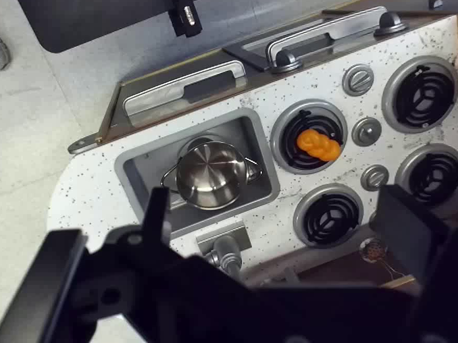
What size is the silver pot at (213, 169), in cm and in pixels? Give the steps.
Real size ~ 12.8 cm
Edge pixels: (187, 201), (237, 149)
Apparent size = sqrt((237 - 187)**2 + (201 - 149)**2) = 72 px
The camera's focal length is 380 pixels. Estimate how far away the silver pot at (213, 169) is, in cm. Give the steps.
Distance = focal length * real size / apparent size = 380 * 12.8 / 72 = 67.6 cm
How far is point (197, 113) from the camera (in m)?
0.610
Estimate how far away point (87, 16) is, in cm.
52.2
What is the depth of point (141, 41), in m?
1.131
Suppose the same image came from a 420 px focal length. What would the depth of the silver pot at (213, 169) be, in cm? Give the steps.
Distance = focal length * real size / apparent size = 420 * 12.8 / 72 = 74.7 cm
